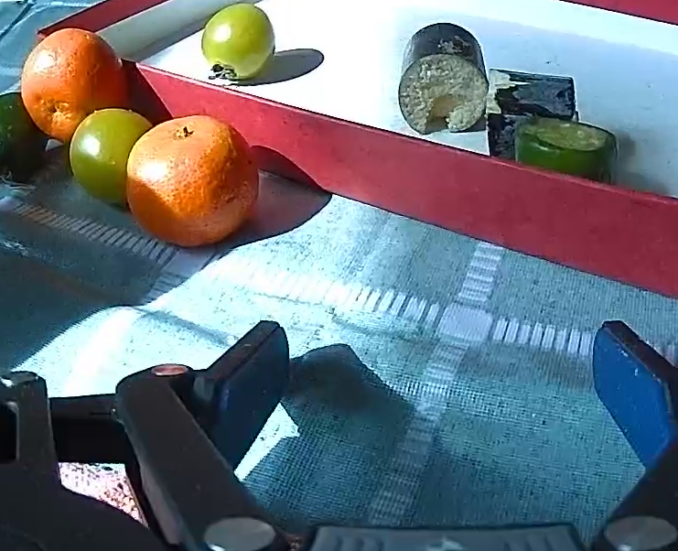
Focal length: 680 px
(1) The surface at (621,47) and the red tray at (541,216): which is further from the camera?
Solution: surface at (621,47)
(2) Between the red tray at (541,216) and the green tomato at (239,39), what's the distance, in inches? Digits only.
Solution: 6.6
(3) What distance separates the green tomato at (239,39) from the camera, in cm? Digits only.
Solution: 28.6
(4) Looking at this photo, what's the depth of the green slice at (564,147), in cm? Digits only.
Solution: 18.5
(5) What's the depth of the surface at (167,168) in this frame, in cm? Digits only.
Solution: 20.2
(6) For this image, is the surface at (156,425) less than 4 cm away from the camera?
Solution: no
